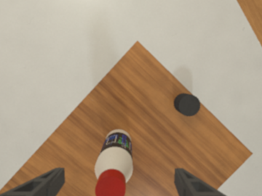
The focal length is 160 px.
(1) Depth estimate for the bottle @ [113, 167], please. Measure in mm. No need to be exact.
Solution: 170 millimeters.
(2) Depth estimate for the cap @ [187, 104], please. Measure in mm. No need to be exact.
Solution: 240 millimeters.
(3) Depth estimate for the surface at [221, 169], please. Measure in mm. No need to be exact.
Solution: 285 millimeters.
(4) Depth estimate for the surface at [158, 76], please. Measure in mm. No need to be exact.
Solution: 264 millimeters.
(5) Depth estimate for the surface at [146, 37], please. Measure in mm. No need to be exact.
Solution: 256 millimeters.
(6) Depth estimate for the surface at [161, 73], please. Measure in mm. No need to be exact.
Solution: 263 millimeters.
